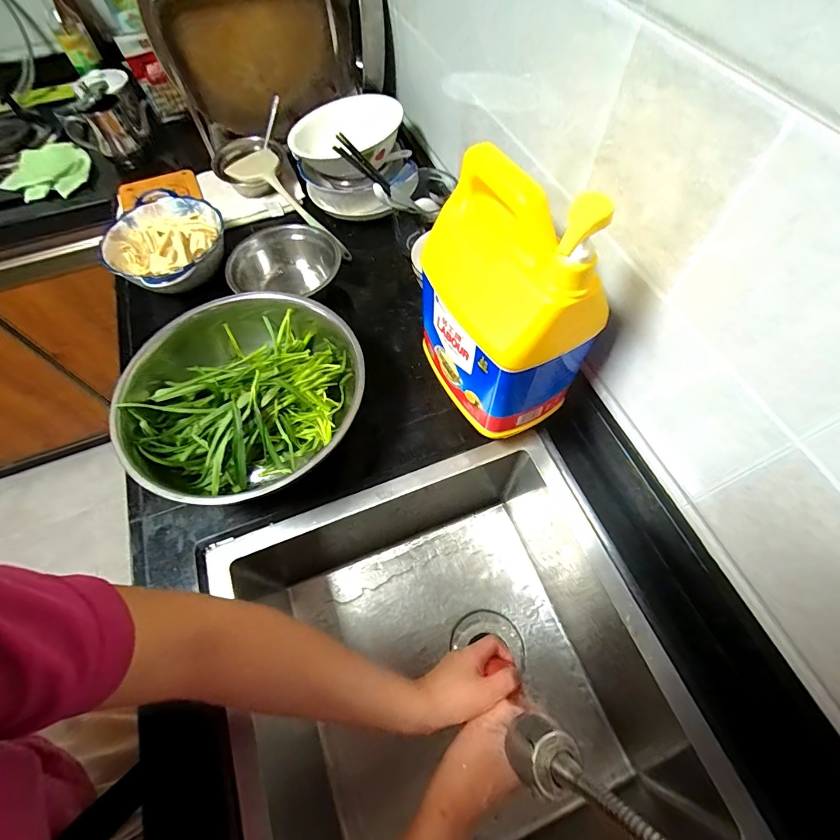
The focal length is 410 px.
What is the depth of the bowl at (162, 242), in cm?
69.6
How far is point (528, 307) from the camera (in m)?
0.379
